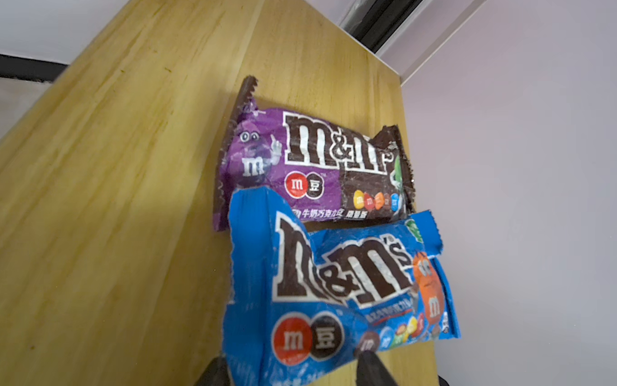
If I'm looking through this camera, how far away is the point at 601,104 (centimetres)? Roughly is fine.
26 centimetres

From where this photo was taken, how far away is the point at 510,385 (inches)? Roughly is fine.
13 inches

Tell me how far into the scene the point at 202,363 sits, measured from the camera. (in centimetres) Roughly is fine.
10 centimetres

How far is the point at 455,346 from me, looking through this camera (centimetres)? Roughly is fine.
36 centimetres

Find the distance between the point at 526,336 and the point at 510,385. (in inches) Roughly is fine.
2 inches

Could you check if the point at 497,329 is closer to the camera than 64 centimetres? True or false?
true

